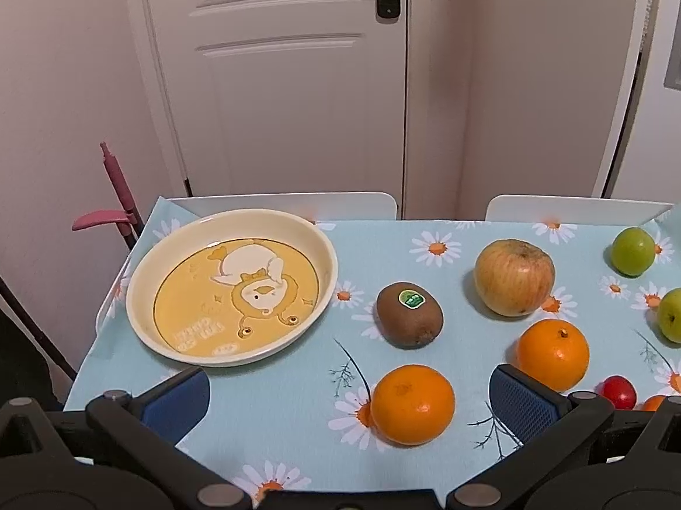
1. Is the kiwi too wide for the jaws at an opening of 0.1 m?
no
2. From the kiwi at pixel [408, 313] to the small red fruit at pixel [616, 390]: what is the 3D move in camera-relative left/right, up/down and forward/back? (in meters)
0.169 m to the right, 0.062 m down and 0.056 m back
3. Horizontally, relative to the kiwi, is the cream cartoon-printed plate at pixel [236, 284] left or right in the picture?
left
4. When the cream cartoon-printed plate at pixel [236, 284] is moved to the small red fruit at pixel [616, 390], is the motion up or down in the image?
down
